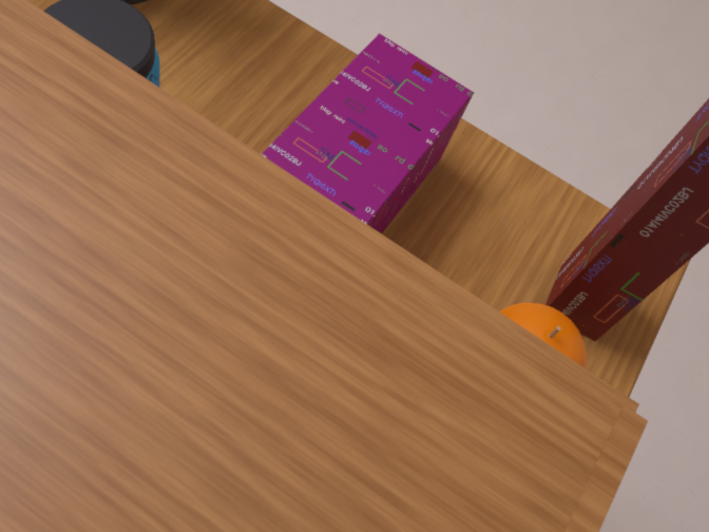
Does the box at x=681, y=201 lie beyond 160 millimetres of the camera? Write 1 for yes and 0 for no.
1
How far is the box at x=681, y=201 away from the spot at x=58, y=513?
My estimate is 326 millimetres.
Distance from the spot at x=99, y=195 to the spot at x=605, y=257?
Roughly 309 millimetres.
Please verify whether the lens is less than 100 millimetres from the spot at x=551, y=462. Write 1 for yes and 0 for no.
0
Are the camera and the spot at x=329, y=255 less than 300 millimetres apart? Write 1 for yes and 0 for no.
1
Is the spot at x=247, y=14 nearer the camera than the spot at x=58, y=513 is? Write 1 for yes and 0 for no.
0
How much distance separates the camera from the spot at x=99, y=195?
I'd estimate 232 millimetres.
